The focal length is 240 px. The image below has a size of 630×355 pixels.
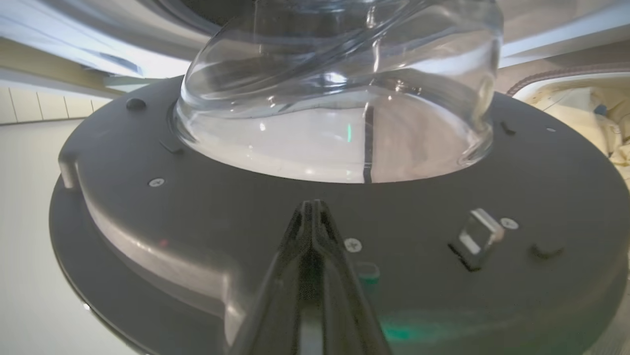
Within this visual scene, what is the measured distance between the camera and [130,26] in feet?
0.92

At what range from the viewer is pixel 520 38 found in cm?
28.2

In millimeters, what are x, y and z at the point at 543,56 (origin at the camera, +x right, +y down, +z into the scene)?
(321, -169, 318)

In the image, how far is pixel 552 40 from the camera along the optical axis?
0.27 meters

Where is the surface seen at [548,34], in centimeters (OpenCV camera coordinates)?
(26.9, -16.4, 25.8)

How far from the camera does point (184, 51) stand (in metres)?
0.36

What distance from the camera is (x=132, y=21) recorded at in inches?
10.71

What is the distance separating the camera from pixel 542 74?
352mm

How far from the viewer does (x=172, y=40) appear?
32.8 cm

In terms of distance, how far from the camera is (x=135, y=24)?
0.28m

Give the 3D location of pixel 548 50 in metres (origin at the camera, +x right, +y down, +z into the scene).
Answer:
(0.308, -0.167, 0.298)

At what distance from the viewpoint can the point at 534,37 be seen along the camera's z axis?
0.27 metres
